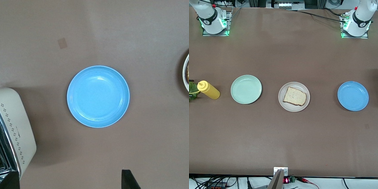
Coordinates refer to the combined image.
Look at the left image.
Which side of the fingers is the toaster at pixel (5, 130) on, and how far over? 17.0cm left.
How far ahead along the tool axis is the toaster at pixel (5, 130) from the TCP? 23.8cm.
